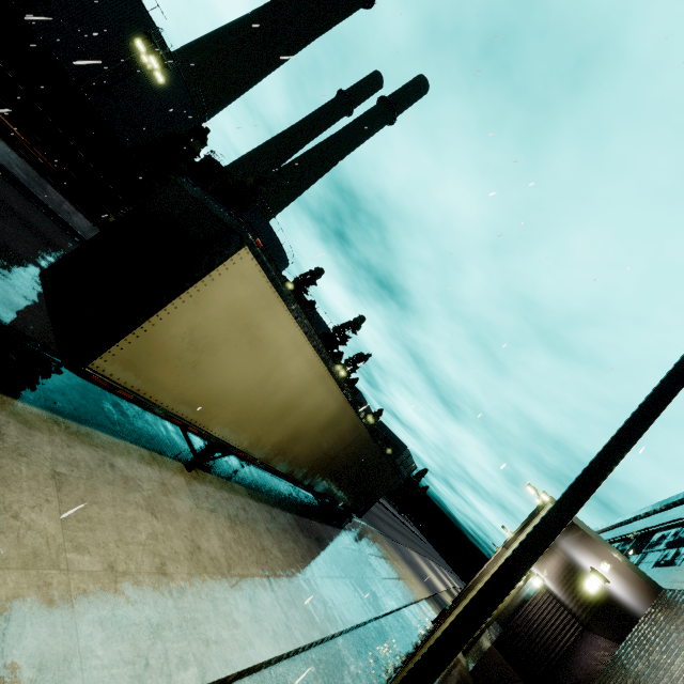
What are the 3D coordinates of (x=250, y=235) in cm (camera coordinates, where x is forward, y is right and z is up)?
(462, -123, 144)

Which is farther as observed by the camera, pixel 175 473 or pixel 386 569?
pixel 386 569

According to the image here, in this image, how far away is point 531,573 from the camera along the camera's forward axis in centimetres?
1547

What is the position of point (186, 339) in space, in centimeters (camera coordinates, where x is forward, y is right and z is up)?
(489, -222, 4)

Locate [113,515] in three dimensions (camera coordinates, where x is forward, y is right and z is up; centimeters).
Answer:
(424, -283, -215)

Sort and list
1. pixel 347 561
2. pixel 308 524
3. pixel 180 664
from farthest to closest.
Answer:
pixel 347 561 → pixel 308 524 → pixel 180 664

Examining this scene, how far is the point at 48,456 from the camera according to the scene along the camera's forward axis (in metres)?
4.05

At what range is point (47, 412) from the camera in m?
4.61

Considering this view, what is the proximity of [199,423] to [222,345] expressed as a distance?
5.40 feet

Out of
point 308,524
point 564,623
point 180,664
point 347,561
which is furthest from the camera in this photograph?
point 564,623

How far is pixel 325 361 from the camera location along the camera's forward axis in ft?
24.0

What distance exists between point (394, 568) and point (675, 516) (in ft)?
52.4

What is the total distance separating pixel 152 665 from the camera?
3238 millimetres

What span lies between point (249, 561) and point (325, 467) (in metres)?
4.39

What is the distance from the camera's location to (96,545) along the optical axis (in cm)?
370

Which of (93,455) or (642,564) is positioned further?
(642,564)

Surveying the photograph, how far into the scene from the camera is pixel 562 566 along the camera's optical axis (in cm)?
1007

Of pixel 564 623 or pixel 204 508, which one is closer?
pixel 204 508

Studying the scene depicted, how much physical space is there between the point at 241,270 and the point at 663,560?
10.3m

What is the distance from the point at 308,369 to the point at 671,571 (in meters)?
7.58

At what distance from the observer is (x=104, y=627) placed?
3.12 m

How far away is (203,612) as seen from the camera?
4309 mm

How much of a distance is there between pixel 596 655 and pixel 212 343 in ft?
55.6
